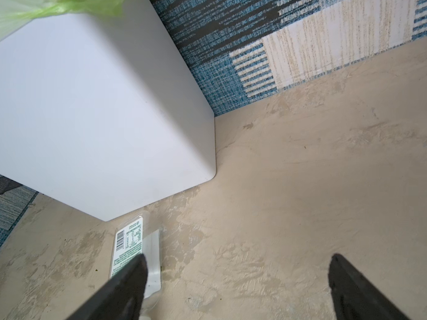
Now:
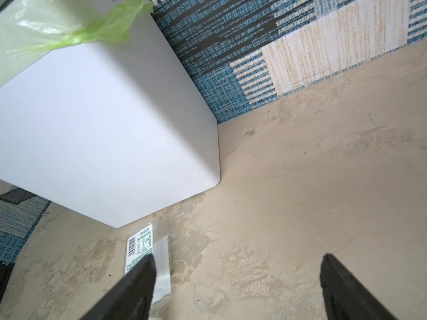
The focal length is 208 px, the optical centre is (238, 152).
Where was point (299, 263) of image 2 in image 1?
[297, 261]
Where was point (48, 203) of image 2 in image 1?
[35, 194]
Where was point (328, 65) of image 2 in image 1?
[330, 59]
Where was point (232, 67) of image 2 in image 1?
[231, 58]
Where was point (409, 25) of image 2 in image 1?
[415, 20]
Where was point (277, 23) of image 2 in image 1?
[279, 12]
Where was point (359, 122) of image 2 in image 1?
[361, 117]
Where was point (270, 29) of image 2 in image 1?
[272, 19]
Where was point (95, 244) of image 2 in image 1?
[82, 238]
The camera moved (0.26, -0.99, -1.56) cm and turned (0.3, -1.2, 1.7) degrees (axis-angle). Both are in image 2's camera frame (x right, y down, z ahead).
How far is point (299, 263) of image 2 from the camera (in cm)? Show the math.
Match in image 1: (297, 261)
Lens distortion: small, but non-square pixels can throw off triangulation
Estimated depth ≈ 25.3 cm
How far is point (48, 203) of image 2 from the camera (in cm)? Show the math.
Match in image 1: (35, 194)
Lens distortion: small
Corrected for the turn = (35, 194) rotated by (-0.3, 1.2, -1.7) degrees = (44, 200)
Parallax in x = 44 − 48 = -4 px, too small to triangulate
Estimated depth ≈ 73.7 cm
